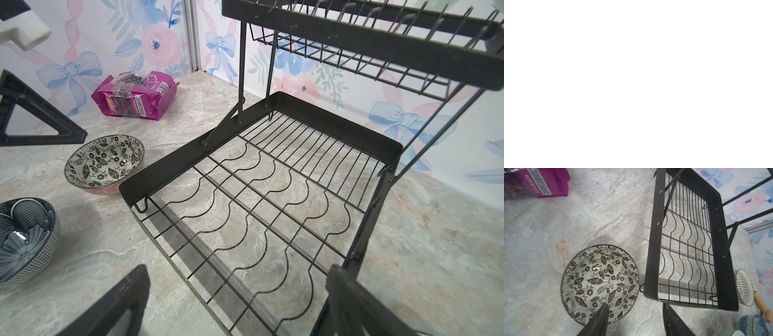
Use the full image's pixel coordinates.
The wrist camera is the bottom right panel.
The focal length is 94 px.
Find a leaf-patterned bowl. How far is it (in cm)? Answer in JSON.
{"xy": [600, 280], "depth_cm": 19.2}
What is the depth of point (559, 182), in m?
0.177
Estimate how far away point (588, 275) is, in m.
0.179
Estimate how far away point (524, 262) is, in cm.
15.7
